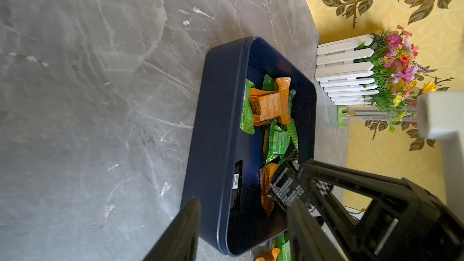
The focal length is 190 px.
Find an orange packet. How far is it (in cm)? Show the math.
Position in the image: (281, 85)
Edges: (282, 77), (282, 124)
Apparent size = 124 − 77 = 47 px
True size ≈ 6.7 cm
Depth = focal length × true size ÷ apparent size = 190 × 6.7 ÷ 47 = 27.1 cm
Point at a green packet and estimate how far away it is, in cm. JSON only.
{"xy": [248, 119], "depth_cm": 23.6}
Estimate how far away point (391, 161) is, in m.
0.696
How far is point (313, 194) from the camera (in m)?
0.172
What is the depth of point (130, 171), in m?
0.148
